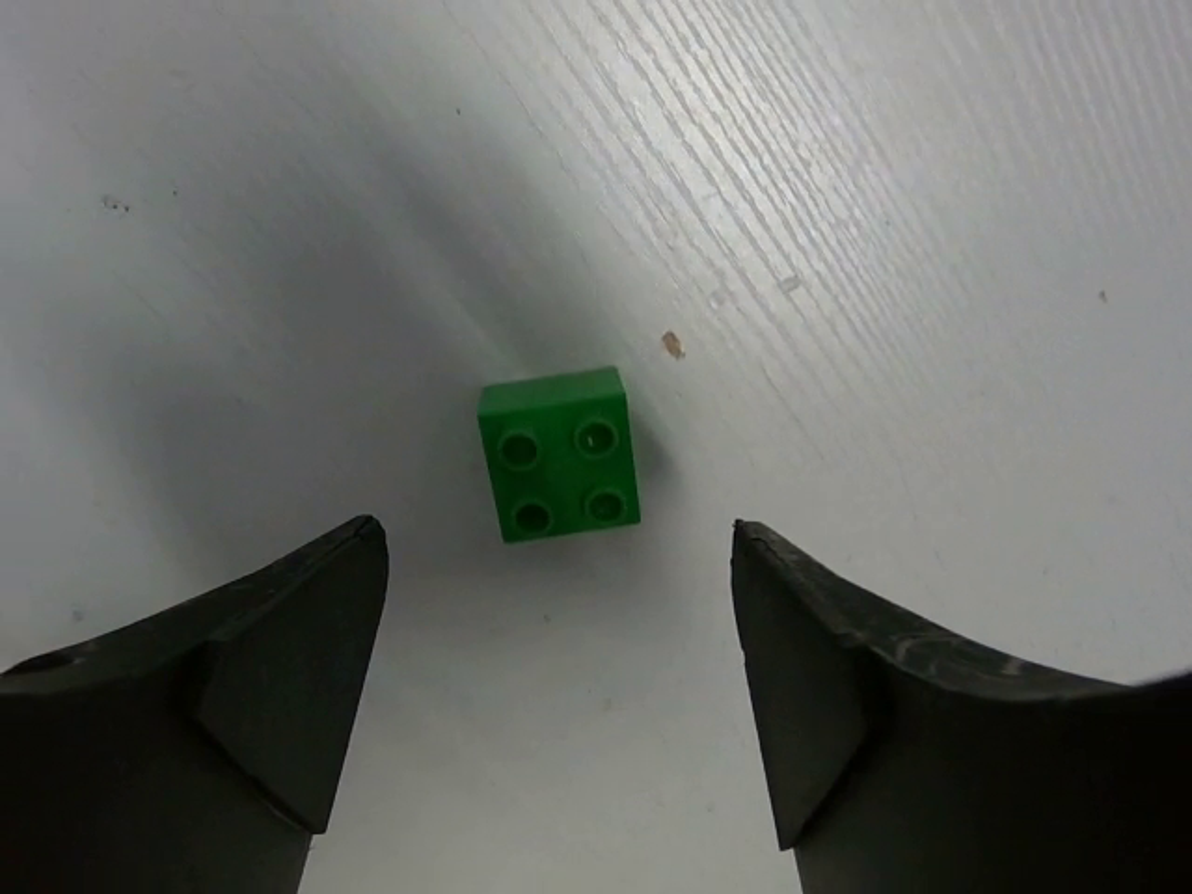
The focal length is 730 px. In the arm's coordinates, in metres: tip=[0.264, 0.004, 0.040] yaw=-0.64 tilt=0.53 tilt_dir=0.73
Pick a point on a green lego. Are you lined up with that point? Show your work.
Green lego: pixel (555, 429)
Spot straight below the gripper: (551, 511)
Error right in the image ~ 0.002 m
Error up in the image ~ 0.019 m
Image right, in the arm's axes = (cos(yaw), sin(yaw)) = (cos(-0.64), sin(-0.64)) = (0.802, -0.597)
Image up, in the arm's axes = (-sin(yaw), cos(yaw)) = (0.597, 0.802)
Move = error right * image right + error up * image up = 0.002 * (0.802, -0.597) + 0.019 * (0.597, 0.802) = (0.013, 0.014) m
New position = tip + move = (0.264, 0.004) + (0.013, 0.014) = (0.277, 0.018) m
Distance to move = sqrt(0.013**2 + 0.014**2) = 0.019 m
Lined up (within 0.02 m)? 0.019 < 0.02, so yes
